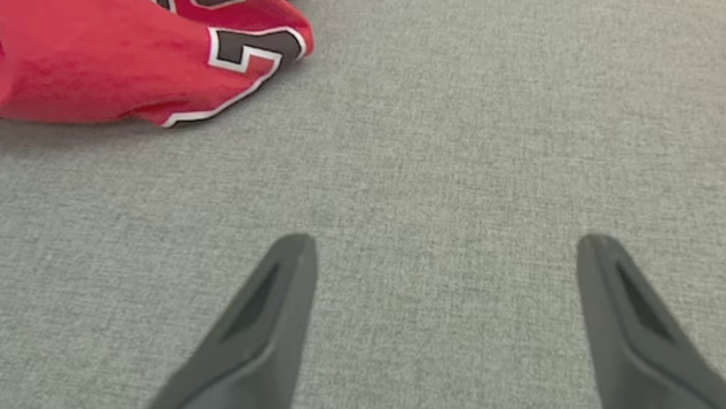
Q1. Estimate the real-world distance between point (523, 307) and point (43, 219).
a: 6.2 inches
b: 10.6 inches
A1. a

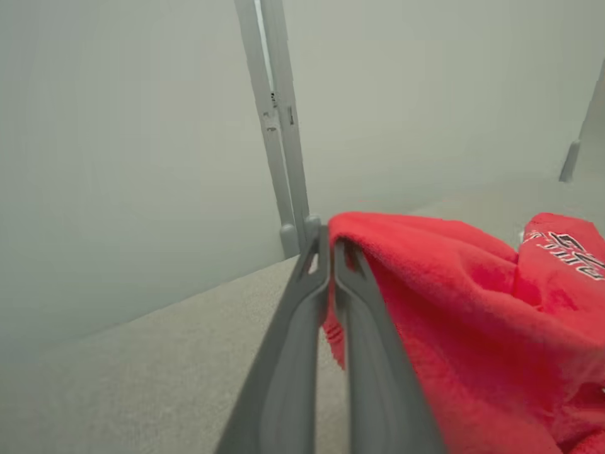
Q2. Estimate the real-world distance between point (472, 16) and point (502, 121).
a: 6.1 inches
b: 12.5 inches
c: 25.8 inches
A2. b

